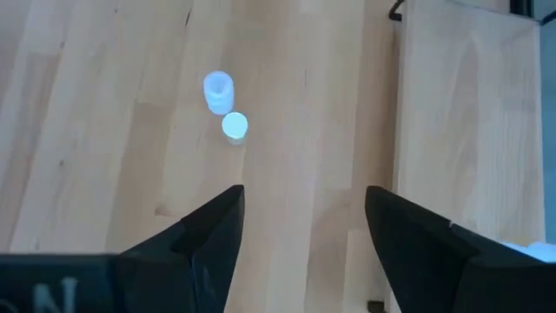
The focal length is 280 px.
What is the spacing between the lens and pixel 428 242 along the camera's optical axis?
6.9 cm

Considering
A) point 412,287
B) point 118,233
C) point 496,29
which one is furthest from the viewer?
point 496,29

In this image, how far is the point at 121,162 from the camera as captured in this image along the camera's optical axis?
33.0cm

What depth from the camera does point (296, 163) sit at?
1.177ft

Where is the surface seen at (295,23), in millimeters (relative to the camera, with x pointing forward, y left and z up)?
(391, -26, 182)

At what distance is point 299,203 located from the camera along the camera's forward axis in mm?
351

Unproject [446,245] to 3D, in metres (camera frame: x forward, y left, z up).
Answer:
(0.063, -0.038, -0.021)

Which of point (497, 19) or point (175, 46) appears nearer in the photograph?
point (175, 46)

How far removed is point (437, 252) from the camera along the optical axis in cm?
6.6

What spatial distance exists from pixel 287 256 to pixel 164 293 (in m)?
0.31

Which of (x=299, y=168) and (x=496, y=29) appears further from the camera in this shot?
(x=496, y=29)

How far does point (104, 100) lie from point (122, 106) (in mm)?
23

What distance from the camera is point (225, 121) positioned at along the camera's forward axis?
28.9 centimetres

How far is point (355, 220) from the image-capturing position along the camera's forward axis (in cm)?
35.7

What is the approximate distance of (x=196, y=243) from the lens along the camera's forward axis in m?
0.06

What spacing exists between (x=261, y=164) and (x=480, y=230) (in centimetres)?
27.3

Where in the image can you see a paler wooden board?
(460, 113)

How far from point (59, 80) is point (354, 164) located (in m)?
0.38
